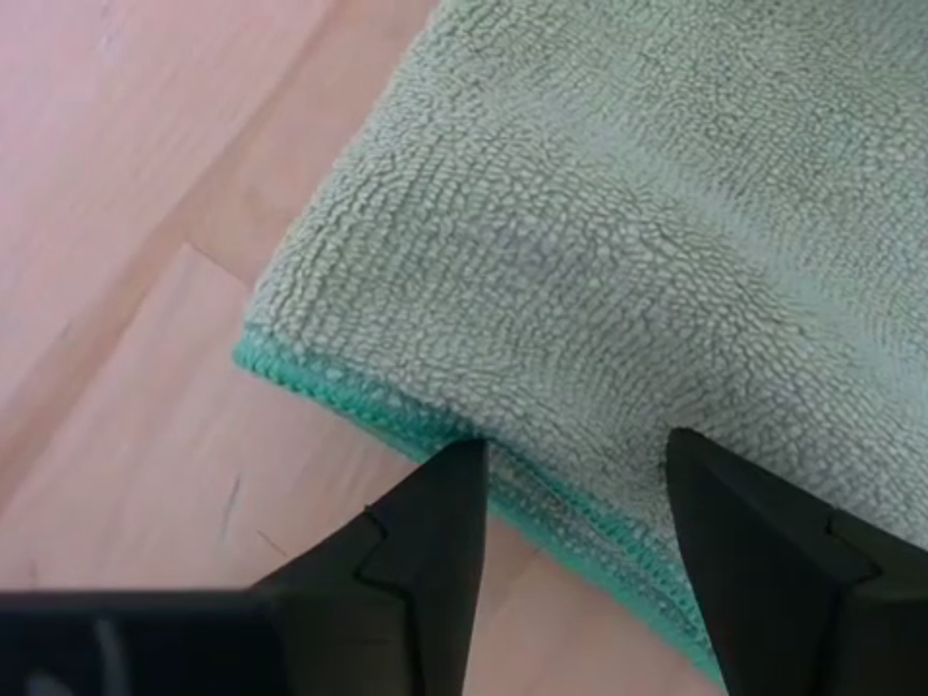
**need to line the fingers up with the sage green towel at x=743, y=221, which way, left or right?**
right

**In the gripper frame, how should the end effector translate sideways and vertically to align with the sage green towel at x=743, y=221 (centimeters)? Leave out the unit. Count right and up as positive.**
(3.0, 3.9)

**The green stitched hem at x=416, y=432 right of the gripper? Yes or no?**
no

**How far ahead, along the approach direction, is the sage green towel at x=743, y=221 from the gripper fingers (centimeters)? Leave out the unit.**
1.9

